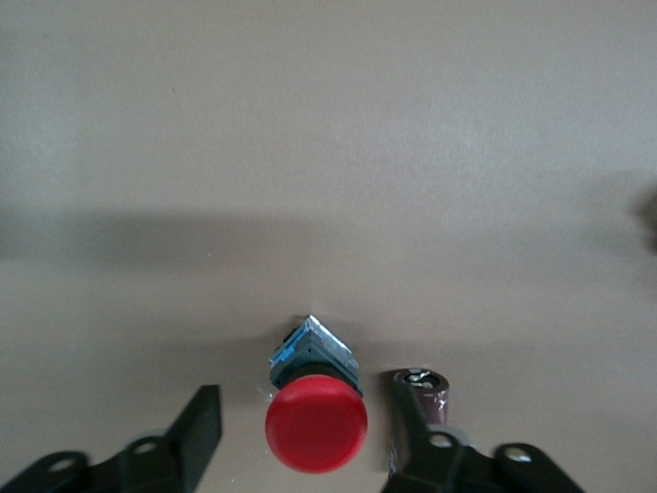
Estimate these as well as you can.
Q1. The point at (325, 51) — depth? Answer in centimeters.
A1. 19.8

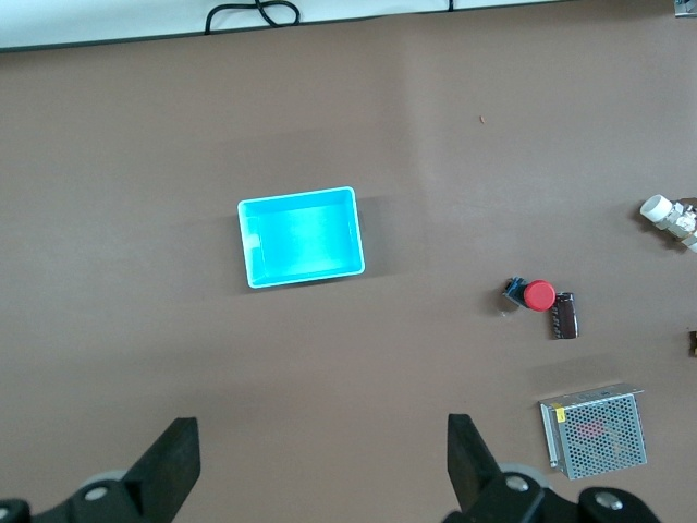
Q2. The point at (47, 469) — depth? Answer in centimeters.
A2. 57.6

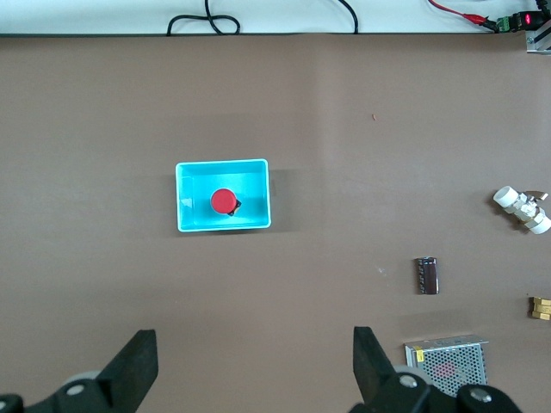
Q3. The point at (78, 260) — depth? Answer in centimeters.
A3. 57.6

